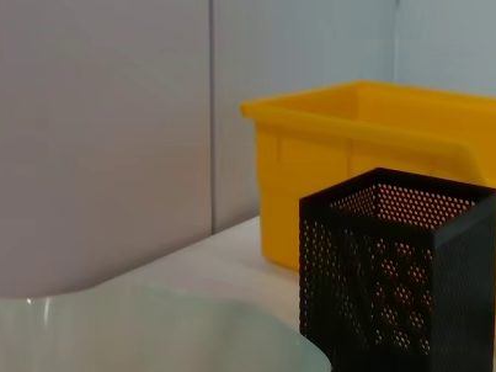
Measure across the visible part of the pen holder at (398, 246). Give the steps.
Physical span ≈ 9.5 cm
Edge pixels: (300, 281), (495, 281)
Span in pixels = 495 - 300 = 195 px
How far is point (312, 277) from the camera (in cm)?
34.8
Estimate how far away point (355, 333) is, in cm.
33.8
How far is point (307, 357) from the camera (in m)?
0.319
